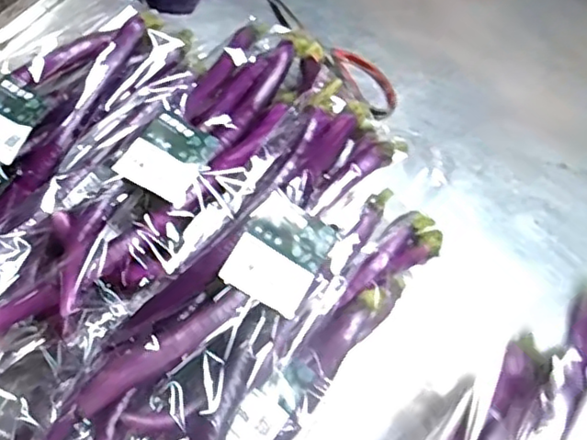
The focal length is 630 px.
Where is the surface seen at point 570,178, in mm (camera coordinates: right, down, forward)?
(280, -44, 712)

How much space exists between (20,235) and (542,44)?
0.633m

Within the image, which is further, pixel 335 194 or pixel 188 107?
pixel 188 107

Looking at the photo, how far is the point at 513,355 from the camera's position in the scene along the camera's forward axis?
494 millimetres

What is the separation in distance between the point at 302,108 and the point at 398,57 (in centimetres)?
21.7

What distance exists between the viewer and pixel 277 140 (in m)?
0.554

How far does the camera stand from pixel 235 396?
1.435ft

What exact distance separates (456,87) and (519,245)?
0.193 m

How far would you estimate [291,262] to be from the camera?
0.481 metres

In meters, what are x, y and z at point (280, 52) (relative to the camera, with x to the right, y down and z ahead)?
(-0.014, -0.163, 0.616)

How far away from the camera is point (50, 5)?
0.662 metres

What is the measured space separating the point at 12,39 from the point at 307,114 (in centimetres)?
34.2

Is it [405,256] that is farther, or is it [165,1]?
[165,1]

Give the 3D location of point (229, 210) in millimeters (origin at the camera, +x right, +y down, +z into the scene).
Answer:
(-54, -7, 518)

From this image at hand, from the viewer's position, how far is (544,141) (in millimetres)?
730

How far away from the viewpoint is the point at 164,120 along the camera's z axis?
1.769ft

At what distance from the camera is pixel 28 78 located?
0.581 meters

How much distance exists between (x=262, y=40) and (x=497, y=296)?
340mm

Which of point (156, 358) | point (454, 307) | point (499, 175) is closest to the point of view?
point (156, 358)

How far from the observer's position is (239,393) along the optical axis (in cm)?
44.0

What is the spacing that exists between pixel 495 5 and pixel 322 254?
47.9 centimetres

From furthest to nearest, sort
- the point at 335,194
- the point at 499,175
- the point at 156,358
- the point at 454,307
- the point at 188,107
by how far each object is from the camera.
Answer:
the point at 499,175 → the point at 454,307 → the point at 188,107 → the point at 335,194 → the point at 156,358

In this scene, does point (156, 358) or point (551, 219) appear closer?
point (156, 358)
